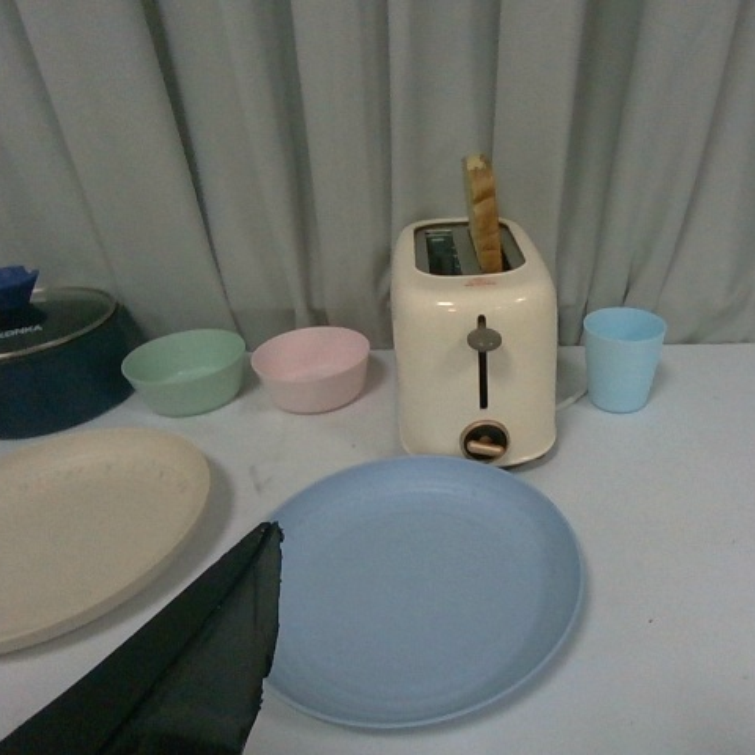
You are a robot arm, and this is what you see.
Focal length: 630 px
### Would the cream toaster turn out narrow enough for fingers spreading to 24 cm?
Yes.

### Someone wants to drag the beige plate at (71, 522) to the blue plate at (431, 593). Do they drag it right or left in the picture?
Right.

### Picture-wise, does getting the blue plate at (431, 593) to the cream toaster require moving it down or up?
Up.

